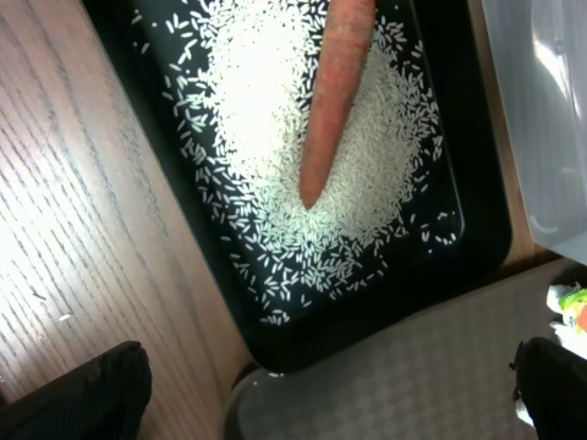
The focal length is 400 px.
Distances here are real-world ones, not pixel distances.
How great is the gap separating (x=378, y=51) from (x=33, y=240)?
0.759ft

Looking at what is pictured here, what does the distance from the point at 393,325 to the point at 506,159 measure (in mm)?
154

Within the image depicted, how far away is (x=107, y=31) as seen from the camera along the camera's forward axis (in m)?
0.21

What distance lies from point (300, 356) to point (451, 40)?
0.23 meters

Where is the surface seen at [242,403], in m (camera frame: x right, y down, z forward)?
(-0.036, 0.132, 0.288)

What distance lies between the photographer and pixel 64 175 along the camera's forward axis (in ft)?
0.76

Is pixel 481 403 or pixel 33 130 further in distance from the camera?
pixel 481 403

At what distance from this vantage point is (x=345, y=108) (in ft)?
0.76

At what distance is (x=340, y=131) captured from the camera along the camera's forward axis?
239 mm

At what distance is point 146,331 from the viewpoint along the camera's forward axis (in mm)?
263

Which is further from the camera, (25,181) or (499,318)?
(499,318)

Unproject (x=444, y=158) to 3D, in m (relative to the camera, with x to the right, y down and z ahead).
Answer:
(0.107, -0.044, 0.273)

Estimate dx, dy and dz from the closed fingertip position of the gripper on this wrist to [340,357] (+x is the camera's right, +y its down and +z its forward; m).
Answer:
(0.027, 0.069, 0.201)

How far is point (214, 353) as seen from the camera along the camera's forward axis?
276 millimetres

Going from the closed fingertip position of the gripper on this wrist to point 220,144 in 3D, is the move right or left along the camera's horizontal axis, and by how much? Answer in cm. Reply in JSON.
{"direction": "left", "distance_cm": 5.1}

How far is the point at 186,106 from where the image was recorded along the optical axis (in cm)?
23.2

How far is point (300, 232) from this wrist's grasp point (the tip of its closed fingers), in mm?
171

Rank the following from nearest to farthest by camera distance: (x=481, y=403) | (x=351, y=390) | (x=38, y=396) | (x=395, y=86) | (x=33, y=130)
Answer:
(x=38, y=396) < (x=33, y=130) < (x=395, y=86) < (x=351, y=390) < (x=481, y=403)

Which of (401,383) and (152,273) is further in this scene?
(401,383)

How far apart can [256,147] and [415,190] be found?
0.11m

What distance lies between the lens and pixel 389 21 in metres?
0.24

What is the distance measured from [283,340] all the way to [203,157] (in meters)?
0.13

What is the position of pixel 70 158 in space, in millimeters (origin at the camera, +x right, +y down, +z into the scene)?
(-122, -34, 230)

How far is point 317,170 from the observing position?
24.3 cm

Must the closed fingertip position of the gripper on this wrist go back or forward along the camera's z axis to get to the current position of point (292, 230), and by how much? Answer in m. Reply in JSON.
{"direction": "forward", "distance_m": 0.167}

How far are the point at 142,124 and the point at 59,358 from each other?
153mm

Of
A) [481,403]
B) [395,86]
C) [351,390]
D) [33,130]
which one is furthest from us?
[481,403]
